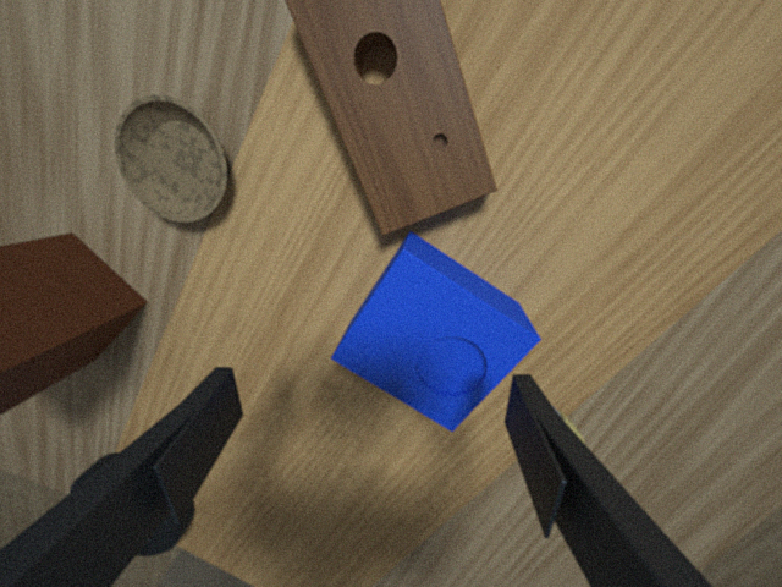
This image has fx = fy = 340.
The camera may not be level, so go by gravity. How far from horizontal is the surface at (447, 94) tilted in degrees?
0
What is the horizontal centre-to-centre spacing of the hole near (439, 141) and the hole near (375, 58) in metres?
0.040
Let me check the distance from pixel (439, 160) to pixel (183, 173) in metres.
0.130
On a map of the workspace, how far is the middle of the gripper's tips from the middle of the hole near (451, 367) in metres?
0.031
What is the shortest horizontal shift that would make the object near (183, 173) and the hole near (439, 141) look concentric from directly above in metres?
0.129
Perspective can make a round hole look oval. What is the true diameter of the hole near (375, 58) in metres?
0.018
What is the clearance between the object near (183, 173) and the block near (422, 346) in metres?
0.087
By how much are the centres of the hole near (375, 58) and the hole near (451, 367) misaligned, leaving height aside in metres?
0.129
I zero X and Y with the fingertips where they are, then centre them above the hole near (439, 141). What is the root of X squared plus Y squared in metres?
0.085
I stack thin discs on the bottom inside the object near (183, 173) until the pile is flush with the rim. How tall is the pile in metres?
0.009
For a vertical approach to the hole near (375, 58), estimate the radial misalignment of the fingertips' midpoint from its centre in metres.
0.113
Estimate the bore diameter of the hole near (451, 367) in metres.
0.031
